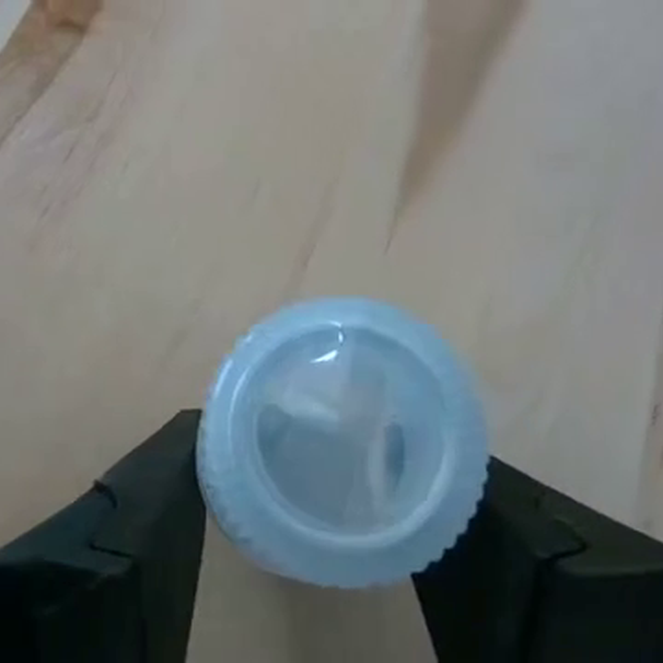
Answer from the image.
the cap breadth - 1.4 inches
